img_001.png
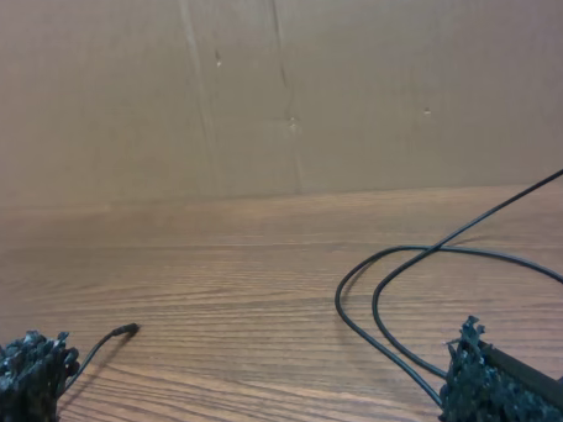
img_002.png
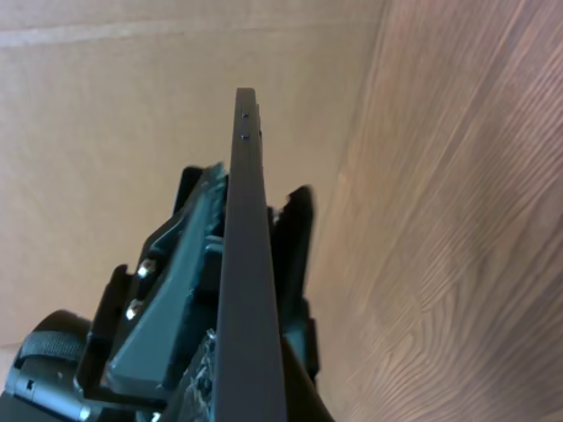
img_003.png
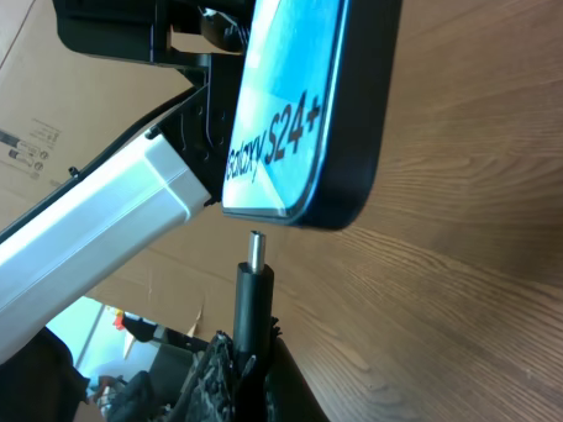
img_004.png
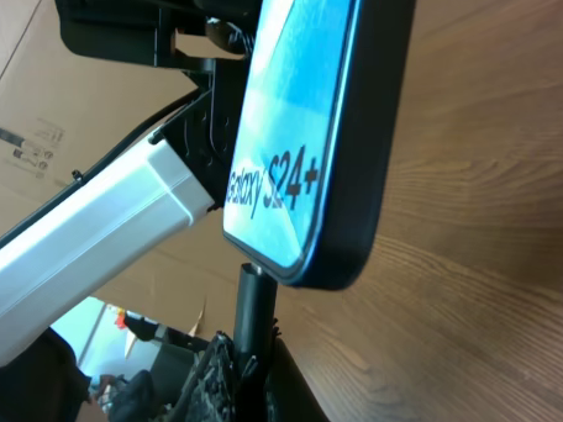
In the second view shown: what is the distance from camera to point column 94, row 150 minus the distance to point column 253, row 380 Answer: Around 40.7 centimeters.
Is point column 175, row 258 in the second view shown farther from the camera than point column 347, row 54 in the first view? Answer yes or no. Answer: No.
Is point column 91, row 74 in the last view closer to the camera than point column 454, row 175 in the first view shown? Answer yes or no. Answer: No.
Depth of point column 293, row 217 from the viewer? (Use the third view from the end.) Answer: Around 13.5 centimeters.
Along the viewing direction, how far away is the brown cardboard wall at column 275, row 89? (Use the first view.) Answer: Around 60.0 centimeters.
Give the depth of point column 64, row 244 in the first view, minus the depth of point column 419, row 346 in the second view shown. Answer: 15.4 centimeters.
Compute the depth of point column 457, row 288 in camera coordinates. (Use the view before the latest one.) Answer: Around 43.5 centimeters.
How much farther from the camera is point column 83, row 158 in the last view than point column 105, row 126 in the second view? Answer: 34.9 centimeters.
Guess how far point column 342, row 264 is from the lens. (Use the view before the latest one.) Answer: Around 66.4 centimeters.
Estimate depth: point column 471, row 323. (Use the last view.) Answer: Around 40.6 centimeters.
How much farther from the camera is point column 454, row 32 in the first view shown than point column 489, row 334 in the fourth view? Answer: 12.9 centimeters.
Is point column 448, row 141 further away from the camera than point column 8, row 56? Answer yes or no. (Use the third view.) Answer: No.
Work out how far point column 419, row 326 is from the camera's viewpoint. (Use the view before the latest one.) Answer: Around 46.1 centimeters.
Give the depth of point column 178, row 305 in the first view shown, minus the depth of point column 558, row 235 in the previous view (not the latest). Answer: 7.5 centimeters.
